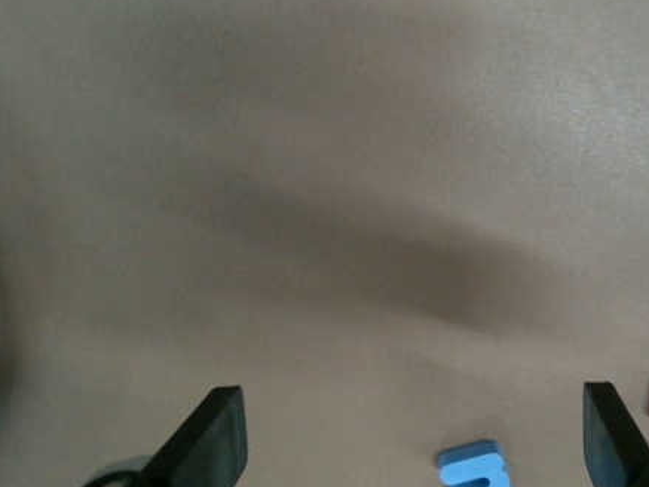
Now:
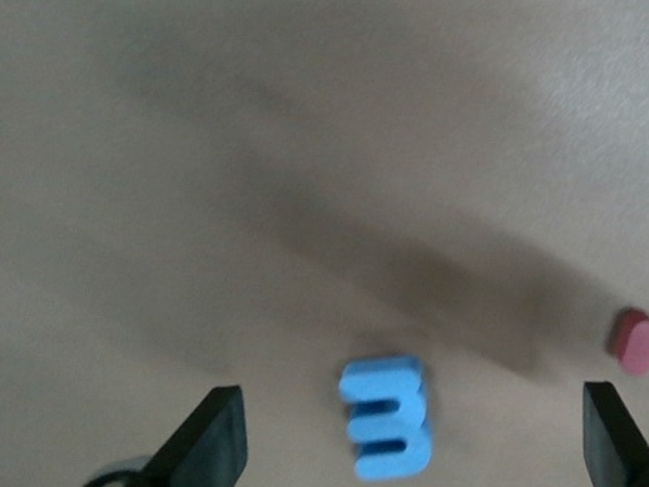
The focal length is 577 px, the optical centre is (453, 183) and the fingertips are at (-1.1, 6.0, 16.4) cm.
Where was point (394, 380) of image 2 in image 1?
[482, 463]
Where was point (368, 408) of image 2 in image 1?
out of view
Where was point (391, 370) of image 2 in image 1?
[478, 455]
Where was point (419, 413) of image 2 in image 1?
[505, 486]
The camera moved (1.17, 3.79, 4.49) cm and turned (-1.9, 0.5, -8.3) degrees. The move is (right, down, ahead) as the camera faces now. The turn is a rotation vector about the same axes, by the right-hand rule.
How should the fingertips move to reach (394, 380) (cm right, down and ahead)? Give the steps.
Match in image 1: (482, 463)
Lens distortion: small
Corrected for the turn = (482, 463) rotated by (1.9, -0.5, 8.3) degrees = (438, 441)
Parallax in y = 441 − 380 = 61 px
Pixels from centre = 441 − 183 = 258 px
Depth = (focal length × move down − pixels from centre × move ahead) / parallax = (577 × 3.79 − 258 × 4.49) / 61 = (2186.83 − 1158.42) / 61 = 1028.41 / 61 = 16.9 cm
Right of the camera = (x − centre x) × depth / focal length = (394 − 453) × 16.9 / 577 = -1.7 cm
Down from the camera = (y − centre y) × depth / focal length = (380 − 183) × 16.9 / 577 = 5.8 cm
Offset = (right, down, depth) − fingertips = (-1.7, 5.8, 16.9) − (-1.1, 6.0, 16.4) = (-0.6, -0.2, 0.5) cm
Between the fingers? maybe
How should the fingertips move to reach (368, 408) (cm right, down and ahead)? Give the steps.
Match in image 1: out of view, so can't triangulate
Depth ≈ 17.2 cm
Right of the camera = (x − centre x) × depth / focal length = (368 − 453) × 17.2 / 577 = -2.5 cm
Down from the camera = (y − centre y) × depth / focal length = (408 − 183) × 17.2 / 577 = 6.7 cm
Offset = (right, down, depth) − fingertips = (-2.5, 6.7, 17.2) − (-1.1, 6.0, 16.4) = (-1.4, 0.7, 0.8) cm
Between the fingers? maybe
